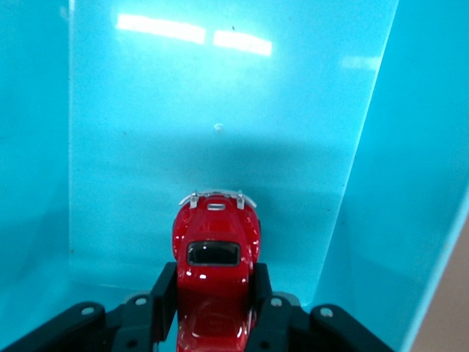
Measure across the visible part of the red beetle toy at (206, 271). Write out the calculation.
Physical size ≈ 3.6 cm
Endpoints: (177, 271), (253, 271)
Size in pixels = 253 − 177 = 76 px
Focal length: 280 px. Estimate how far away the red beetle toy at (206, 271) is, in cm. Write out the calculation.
Distance from the camera = focal length × physical size / size in pixels = 280 × 3.6 / 76 = 13.3 cm
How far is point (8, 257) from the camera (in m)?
0.17
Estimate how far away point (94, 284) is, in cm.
24.6
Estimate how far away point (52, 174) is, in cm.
19.9
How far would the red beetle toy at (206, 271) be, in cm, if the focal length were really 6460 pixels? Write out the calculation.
Distance from the camera = focal length × physical size / size in pixels = 6460 × 3.6 / 76 = 306.0 cm
